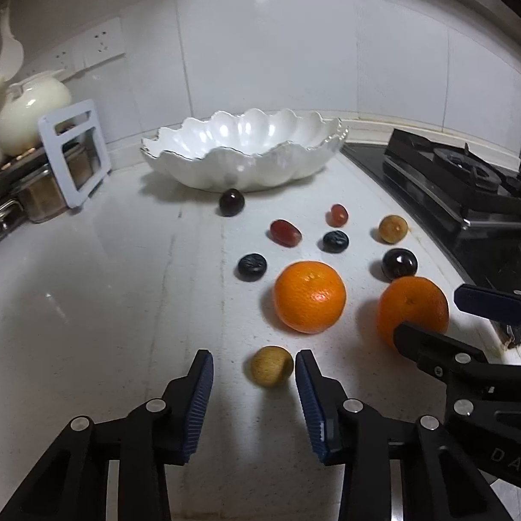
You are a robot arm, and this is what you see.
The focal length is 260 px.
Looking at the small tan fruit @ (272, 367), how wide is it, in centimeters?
around 2.6 centimeters
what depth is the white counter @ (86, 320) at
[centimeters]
around 18.4 centimeters
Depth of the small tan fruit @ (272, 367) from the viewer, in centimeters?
around 13.3 centimeters
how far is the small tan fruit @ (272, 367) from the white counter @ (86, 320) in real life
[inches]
around 6.2 inches
